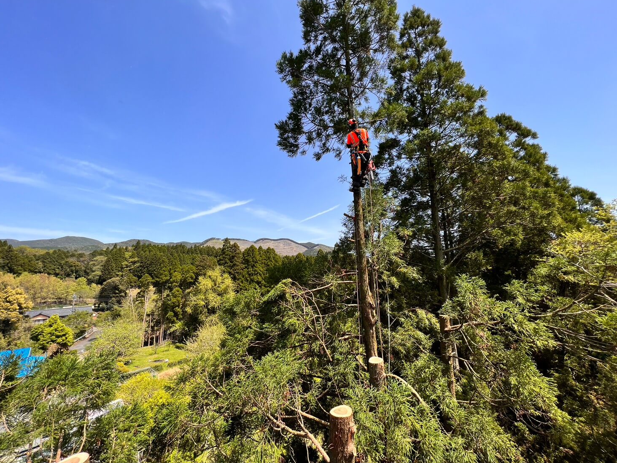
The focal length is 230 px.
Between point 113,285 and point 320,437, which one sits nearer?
point 320,437

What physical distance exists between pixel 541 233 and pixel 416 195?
11.2 ft

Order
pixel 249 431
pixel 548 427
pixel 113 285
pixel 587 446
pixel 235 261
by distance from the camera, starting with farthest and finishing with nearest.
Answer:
pixel 113 285
pixel 235 261
pixel 548 427
pixel 587 446
pixel 249 431

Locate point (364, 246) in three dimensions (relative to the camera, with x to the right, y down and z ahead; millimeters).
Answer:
(994, 271, 4000)

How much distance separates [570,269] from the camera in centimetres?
316

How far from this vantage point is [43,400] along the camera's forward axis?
142 inches

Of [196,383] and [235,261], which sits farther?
[235,261]

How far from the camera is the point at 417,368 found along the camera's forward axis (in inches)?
135

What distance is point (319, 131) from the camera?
452 centimetres

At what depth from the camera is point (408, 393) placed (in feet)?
9.65

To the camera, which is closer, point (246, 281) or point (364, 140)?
point (364, 140)

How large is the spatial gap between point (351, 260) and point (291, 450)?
3.36m

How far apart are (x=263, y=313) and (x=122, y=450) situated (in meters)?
3.32

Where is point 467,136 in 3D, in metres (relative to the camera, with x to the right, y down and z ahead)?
(3.72, -2.22, 5.26)

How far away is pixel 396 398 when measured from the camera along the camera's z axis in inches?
101

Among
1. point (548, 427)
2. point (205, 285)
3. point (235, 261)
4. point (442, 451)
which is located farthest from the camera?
point (235, 261)

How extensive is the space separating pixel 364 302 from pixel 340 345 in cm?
86

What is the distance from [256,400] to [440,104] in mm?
6856

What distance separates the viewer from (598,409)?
3.86 meters

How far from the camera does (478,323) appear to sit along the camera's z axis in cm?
305

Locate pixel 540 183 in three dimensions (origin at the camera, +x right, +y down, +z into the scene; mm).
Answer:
(7805, -1594, 7588)

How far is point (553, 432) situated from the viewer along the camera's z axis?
360 cm

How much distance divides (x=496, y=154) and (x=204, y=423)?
7.71m
